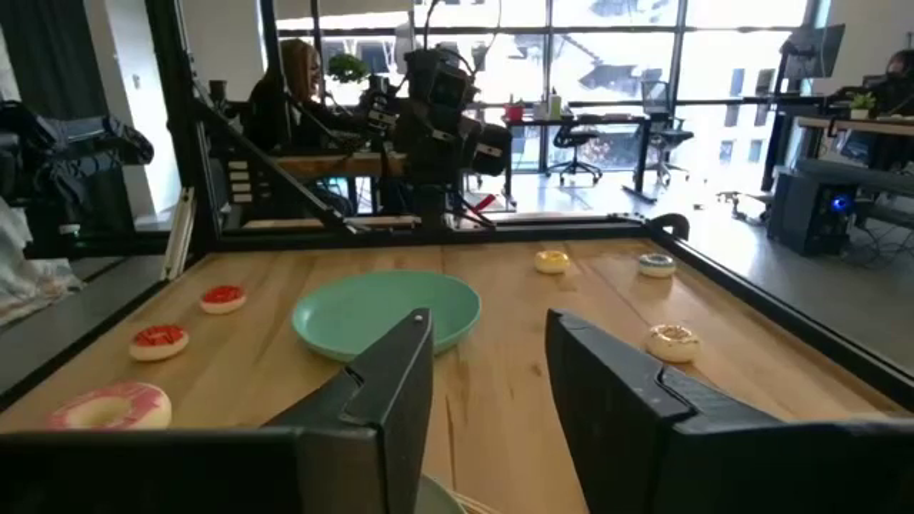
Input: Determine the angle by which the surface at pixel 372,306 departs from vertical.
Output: 85°
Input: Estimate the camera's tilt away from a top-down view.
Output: 69°
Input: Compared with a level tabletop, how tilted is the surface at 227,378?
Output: 0°
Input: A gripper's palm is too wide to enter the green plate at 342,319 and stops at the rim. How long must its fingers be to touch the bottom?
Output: 2 centimetres
